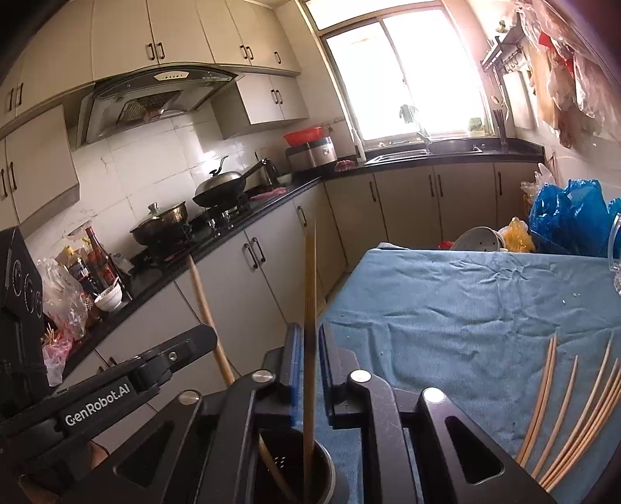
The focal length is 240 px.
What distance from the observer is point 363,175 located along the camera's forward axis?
1338 mm

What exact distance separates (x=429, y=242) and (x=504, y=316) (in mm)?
1217

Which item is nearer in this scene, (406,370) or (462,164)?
(406,370)

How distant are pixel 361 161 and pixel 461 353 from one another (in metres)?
1.560

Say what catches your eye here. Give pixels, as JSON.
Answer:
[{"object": "holder", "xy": [330, 473]}]

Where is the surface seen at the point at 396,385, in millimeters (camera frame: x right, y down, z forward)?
(105, 137, 239)

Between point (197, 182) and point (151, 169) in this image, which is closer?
point (151, 169)

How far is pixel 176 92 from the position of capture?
2.696 ft

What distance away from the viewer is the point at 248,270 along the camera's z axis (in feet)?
3.387

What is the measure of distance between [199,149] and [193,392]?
1.625 metres

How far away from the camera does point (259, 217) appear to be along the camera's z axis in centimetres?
106.9

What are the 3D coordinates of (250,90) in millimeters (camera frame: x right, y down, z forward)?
(-368, -1186, 1236)

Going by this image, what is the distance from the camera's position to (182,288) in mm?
773

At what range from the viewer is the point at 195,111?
121.9cm

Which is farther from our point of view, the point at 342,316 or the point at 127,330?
the point at 127,330

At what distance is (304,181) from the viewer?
1462mm

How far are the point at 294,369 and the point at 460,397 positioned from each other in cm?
23.0

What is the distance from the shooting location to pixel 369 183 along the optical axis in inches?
53.15
